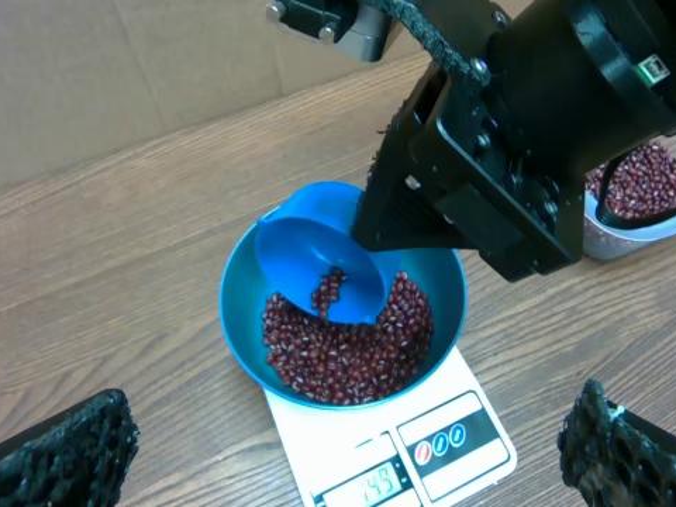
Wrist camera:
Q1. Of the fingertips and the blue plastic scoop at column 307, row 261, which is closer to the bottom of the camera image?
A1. The fingertips

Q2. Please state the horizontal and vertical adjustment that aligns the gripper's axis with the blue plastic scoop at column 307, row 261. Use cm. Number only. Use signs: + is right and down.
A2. (-3.2, +6.2)

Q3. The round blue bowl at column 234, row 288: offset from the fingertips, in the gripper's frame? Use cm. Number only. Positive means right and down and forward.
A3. (-8.7, +9.3, +21.2)

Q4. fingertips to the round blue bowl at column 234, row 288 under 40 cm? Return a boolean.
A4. True

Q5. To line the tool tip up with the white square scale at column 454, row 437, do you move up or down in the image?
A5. down

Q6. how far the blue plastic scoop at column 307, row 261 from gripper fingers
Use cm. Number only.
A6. 20.6

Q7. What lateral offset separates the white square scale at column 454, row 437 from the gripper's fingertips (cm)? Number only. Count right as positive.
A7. +7.2

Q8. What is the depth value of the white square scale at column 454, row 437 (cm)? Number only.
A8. 33.6

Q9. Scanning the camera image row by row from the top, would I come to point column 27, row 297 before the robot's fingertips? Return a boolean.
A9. True

